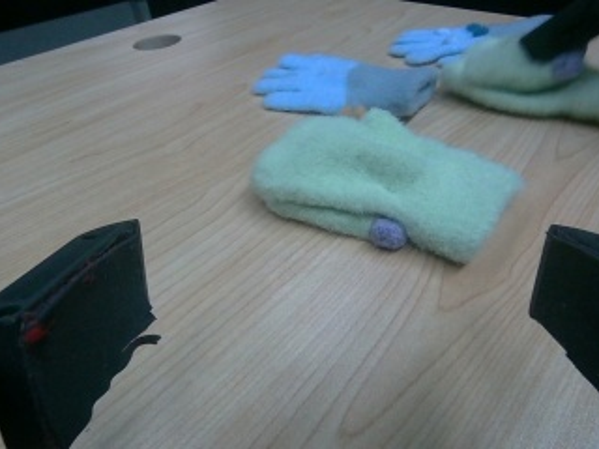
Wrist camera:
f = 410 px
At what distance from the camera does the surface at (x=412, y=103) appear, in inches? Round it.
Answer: around 10 in
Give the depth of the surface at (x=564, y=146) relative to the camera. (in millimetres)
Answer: around 226 mm
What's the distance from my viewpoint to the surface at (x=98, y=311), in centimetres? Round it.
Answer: around 7 cm
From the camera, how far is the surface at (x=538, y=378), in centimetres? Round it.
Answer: around 13 cm
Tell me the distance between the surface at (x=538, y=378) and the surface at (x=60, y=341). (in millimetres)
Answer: around 134 mm
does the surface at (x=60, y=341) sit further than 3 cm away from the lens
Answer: yes
